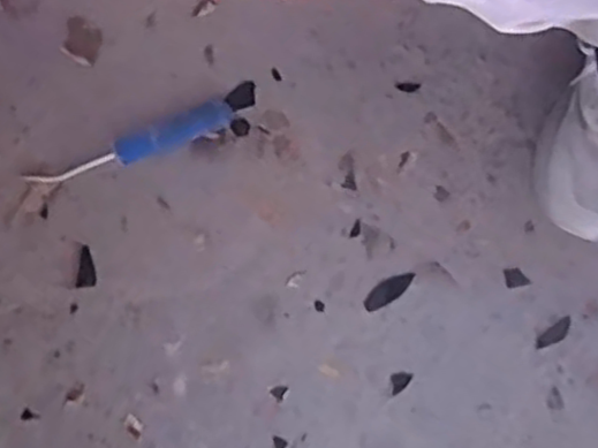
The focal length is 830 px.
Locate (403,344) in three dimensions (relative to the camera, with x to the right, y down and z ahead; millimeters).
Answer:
(87, 100, 688)

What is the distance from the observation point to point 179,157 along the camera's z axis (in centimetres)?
71.4

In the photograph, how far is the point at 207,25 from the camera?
729mm

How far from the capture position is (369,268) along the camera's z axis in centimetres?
69.7

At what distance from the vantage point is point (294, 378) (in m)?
0.682

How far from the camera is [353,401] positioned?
68.0 cm

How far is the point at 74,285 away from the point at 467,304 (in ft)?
1.081

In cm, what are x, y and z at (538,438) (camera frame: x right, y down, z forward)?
(19.6, 17.5, 67.9)

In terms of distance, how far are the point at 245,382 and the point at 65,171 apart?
23.5cm

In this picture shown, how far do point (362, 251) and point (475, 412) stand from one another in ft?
0.529

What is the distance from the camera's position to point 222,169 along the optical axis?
71.0cm

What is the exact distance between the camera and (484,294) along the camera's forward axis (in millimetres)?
695

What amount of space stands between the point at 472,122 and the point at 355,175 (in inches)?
4.46

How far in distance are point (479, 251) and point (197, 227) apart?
0.240 metres

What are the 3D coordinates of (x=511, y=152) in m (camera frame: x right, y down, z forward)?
(0.182, -0.062, 0.711)

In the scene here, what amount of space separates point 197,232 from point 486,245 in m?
0.245

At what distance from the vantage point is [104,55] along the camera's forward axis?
727 millimetres

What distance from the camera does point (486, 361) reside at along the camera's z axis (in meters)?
0.687
